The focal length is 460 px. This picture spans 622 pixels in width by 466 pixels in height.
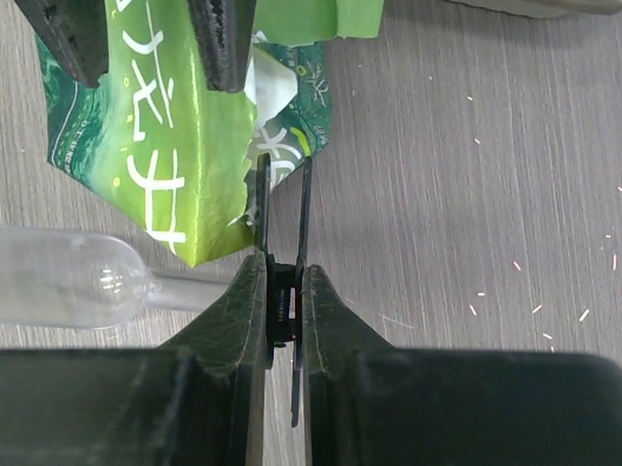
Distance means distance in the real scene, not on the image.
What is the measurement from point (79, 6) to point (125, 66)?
7.3 centimetres

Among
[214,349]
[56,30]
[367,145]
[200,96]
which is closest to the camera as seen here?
[214,349]

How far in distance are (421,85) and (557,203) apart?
0.151 metres

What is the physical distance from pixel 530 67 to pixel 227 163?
327 millimetres

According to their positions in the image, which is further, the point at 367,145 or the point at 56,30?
the point at 367,145

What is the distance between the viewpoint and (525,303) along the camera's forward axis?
15.16 inches

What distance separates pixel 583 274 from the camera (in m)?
0.395

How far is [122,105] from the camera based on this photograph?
185 mm

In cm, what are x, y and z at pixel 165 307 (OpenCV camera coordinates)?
(-9.3, 4.8, 29.5)

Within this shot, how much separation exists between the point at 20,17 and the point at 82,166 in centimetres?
18.7

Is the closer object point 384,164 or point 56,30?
point 56,30

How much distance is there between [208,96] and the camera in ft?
0.488

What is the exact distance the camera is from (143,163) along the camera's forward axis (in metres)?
0.172

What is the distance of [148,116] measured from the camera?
0.565 feet

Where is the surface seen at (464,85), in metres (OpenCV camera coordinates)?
(0.122, -0.117, 0.367)

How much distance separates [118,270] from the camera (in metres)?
0.319

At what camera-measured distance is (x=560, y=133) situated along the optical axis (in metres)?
0.386

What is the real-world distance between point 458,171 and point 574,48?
148mm

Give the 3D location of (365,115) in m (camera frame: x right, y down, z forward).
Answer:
(0.041, -0.090, 0.352)

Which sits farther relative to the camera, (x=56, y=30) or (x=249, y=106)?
(x=249, y=106)

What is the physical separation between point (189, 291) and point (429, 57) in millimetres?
253

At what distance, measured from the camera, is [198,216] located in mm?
151

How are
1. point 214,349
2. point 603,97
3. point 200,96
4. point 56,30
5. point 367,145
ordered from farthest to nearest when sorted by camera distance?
1. point 603,97
2. point 367,145
3. point 200,96
4. point 56,30
5. point 214,349
